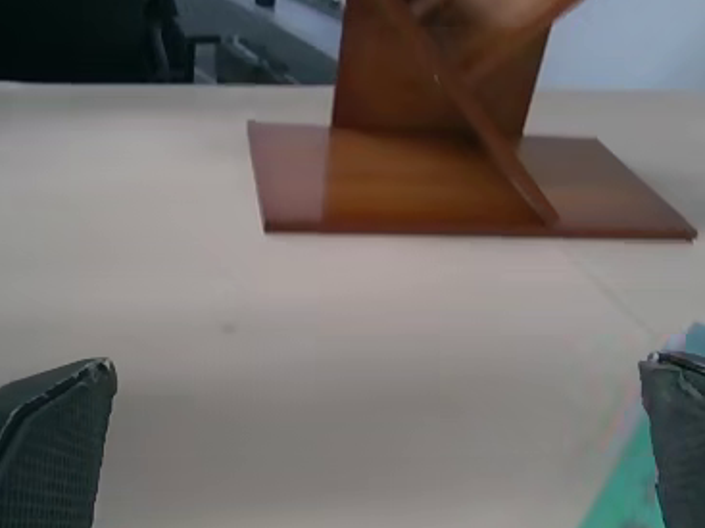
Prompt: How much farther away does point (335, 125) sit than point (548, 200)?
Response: 110 mm

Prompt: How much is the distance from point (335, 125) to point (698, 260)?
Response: 290 mm

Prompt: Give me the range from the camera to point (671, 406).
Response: 96 mm

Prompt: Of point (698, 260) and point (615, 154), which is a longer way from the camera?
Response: Point (615, 154)

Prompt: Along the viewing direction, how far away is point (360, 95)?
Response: 611 mm

